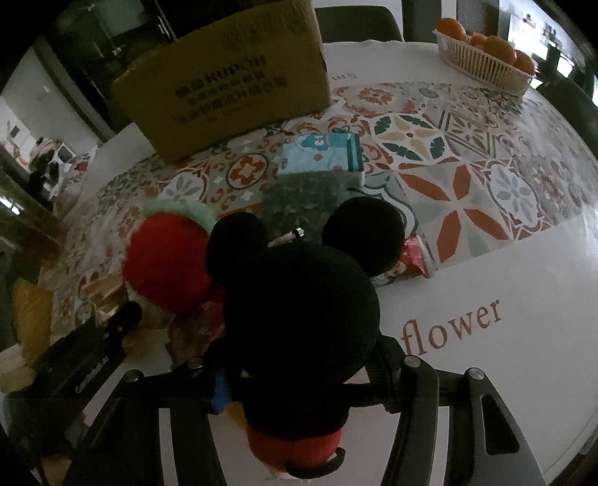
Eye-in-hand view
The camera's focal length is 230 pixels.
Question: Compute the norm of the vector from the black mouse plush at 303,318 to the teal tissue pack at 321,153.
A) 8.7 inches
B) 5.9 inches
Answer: B

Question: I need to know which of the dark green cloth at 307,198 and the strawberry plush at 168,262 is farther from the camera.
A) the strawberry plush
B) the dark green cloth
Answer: B

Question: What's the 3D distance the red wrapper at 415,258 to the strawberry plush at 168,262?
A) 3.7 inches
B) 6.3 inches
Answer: B

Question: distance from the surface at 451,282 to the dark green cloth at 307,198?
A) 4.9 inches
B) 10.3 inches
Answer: A

